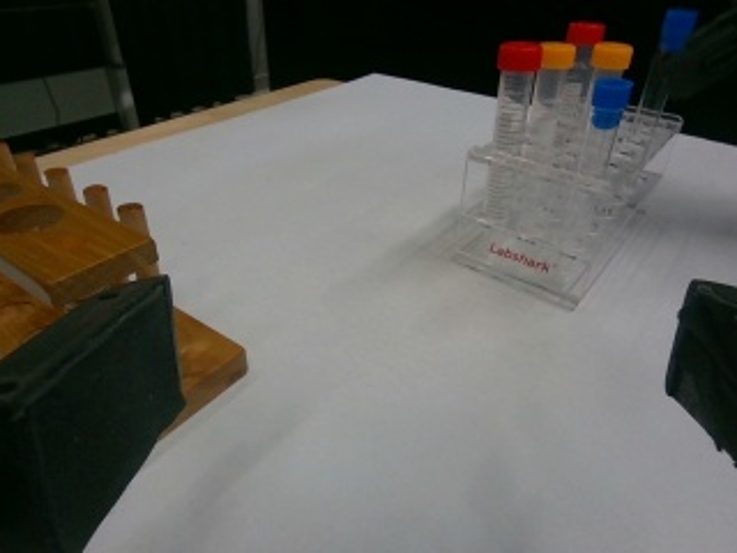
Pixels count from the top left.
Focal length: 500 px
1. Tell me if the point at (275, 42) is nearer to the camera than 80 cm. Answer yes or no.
no
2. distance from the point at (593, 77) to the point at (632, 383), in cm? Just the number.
17.9
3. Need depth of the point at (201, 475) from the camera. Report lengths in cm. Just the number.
18.8
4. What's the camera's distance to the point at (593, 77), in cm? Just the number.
29.3
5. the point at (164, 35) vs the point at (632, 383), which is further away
point at (164, 35)
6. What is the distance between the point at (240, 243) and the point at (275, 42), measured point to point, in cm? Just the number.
137.7
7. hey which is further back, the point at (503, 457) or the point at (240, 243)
point at (240, 243)
